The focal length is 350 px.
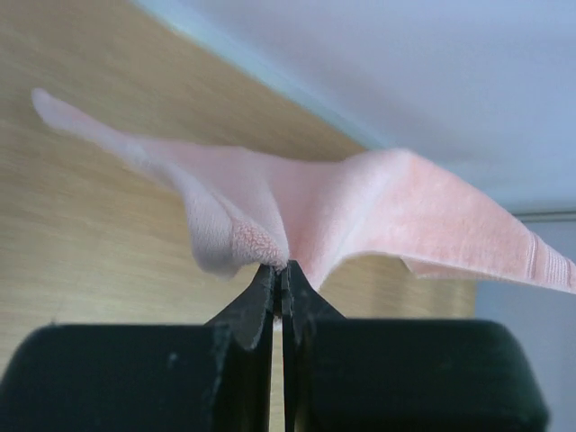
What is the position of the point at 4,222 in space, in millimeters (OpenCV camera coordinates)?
(-291, 5, 358)

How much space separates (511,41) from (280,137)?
329mm

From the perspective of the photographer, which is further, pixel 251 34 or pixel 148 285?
pixel 251 34

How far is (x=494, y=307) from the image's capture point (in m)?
0.923

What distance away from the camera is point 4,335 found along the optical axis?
353 mm

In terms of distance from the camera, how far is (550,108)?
0.508 meters

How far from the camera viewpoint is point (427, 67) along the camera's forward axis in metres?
0.481

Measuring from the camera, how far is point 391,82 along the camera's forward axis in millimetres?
529

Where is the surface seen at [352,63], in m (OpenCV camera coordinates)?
(0.092, -0.223, 0.507)

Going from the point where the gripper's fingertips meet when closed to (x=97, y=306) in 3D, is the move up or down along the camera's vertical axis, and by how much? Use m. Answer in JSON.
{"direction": "down", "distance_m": 0.084}

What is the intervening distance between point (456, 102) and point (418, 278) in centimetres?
39.3

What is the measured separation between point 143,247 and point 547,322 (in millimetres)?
910

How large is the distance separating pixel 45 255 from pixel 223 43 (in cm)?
36.3

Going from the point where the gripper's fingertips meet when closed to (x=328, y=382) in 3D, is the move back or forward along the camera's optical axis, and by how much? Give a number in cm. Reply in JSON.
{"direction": "back", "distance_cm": 11.6}

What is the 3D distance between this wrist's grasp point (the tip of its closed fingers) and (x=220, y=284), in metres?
0.366

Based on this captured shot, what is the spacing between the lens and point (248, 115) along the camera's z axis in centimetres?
54.1

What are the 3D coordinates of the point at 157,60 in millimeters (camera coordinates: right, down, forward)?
(-173, -207, 462)

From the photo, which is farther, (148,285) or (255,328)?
(148,285)

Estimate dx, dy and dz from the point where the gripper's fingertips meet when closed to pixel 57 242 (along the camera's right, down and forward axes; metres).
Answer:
(-0.251, 0.009, 0.234)

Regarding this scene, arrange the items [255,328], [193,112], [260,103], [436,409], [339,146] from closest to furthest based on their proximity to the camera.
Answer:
1. [436,409]
2. [255,328]
3. [193,112]
4. [260,103]
5. [339,146]

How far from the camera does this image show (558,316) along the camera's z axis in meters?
0.817

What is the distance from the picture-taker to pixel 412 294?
2.497ft

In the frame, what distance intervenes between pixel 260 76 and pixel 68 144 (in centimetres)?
29.4

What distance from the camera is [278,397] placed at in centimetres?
8.5

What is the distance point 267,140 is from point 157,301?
28.8 cm

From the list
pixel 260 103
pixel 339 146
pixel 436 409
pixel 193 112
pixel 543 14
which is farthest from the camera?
pixel 339 146
